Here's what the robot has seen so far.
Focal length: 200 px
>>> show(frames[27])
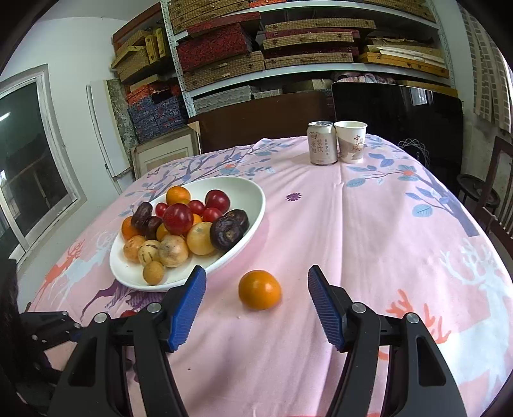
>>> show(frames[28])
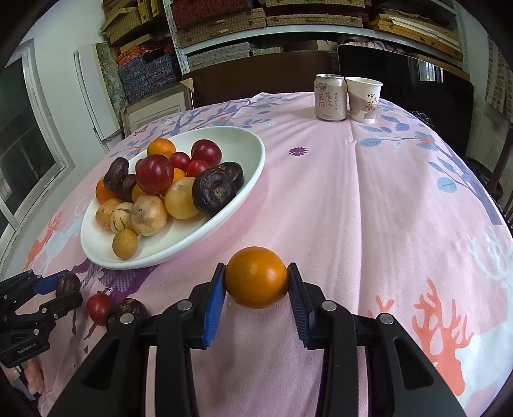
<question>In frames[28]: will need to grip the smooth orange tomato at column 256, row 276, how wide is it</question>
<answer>Around 36 mm, I'd say.</answer>
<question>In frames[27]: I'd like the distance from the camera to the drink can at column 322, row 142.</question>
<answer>The drink can at column 322, row 142 sits about 373 mm away.</answer>
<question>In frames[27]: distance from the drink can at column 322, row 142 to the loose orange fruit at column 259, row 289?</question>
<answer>Roughly 332 mm.</answer>
